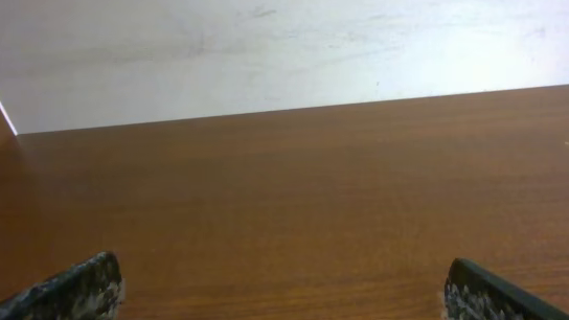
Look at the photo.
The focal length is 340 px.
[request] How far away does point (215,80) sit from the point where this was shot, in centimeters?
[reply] Roughly 60 cm.
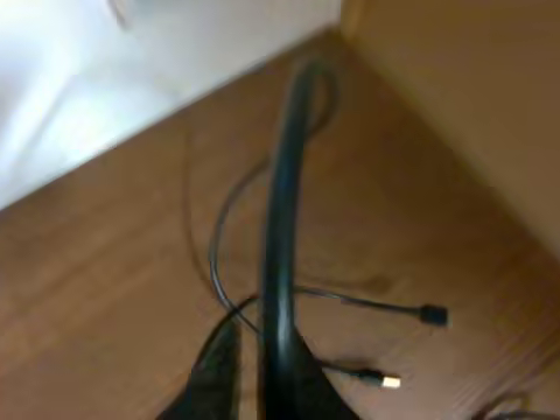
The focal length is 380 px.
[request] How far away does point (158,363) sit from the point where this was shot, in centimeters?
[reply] Roughly 33 cm.
